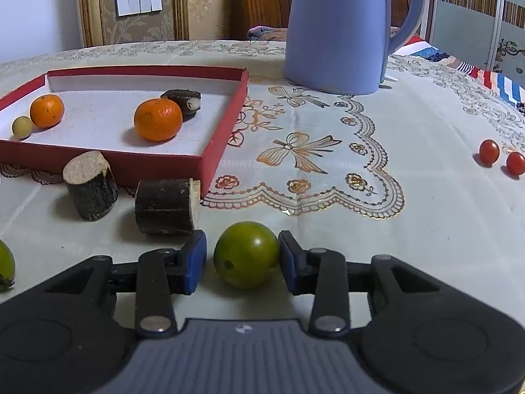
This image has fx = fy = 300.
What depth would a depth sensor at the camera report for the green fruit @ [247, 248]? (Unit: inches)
4.7 inches
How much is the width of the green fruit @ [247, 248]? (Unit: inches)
1.0 inches
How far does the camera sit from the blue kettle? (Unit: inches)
13.6 inches
